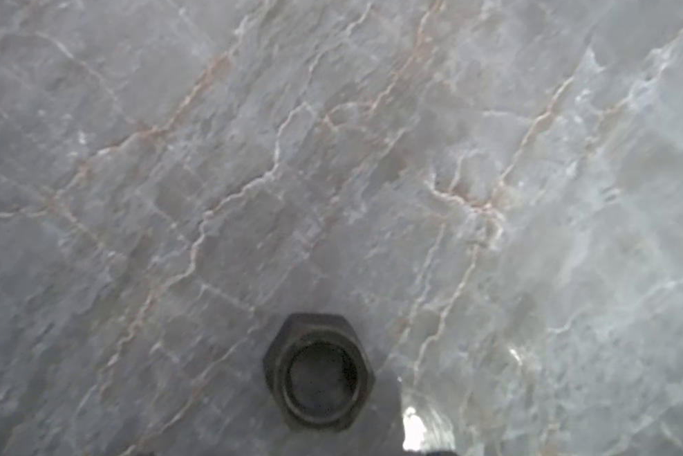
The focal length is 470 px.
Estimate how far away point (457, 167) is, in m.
0.11
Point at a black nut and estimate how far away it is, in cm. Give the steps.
Pixel: (314, 364)
Edges: (271, 391), (363, 352)
Size in pixels = sqrt((363 - 271)**2 + (391 - 352)**2) = 100 px
Actual size ~ 2.1 cm
Depth = focal length * actual size / size in pixels = 470 * 2.1 / 100 = 9.9 cm
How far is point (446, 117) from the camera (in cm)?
10.9
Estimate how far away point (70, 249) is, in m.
0.10
